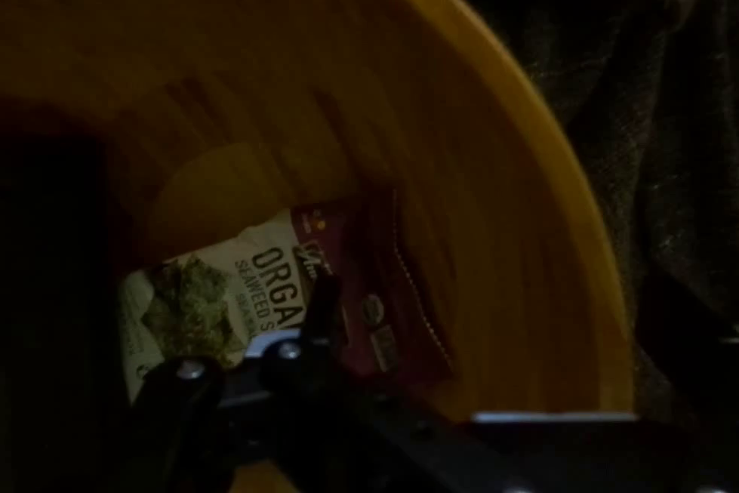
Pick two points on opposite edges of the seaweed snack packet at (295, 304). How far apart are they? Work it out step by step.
Actual size: about 12.6 cm
Edges: (121, 331), (415, 286)
Apparent size = sqrt((415 - 121)^2 + (331 - 286)^2) = 297 px
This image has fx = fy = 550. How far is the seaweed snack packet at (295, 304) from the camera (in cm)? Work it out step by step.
Depth = focal length * actual size / apparent size = 550 * 12.6 / 297 = 23.3 cm
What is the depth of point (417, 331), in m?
0.233
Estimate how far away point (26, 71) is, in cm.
19.2
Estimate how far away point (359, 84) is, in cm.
19.6
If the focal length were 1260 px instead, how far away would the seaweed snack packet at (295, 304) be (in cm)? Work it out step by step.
Depth = focal length * actual size / apparent size = 1260 * 12.6 / 297 = 53.5 cm
